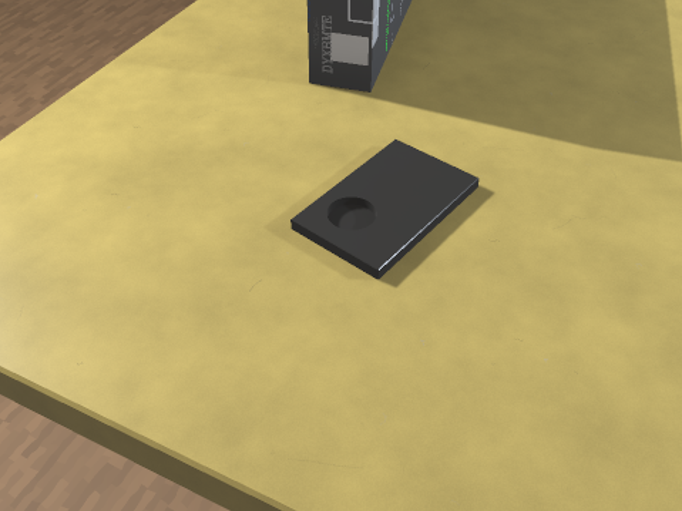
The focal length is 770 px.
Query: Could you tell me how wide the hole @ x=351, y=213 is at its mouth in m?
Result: roughly 0.031m
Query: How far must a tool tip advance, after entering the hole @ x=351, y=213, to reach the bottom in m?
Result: roughly 0.006m
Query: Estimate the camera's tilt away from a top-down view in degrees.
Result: roughly 45°
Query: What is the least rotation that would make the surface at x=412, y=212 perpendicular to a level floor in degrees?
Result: roughly 90°
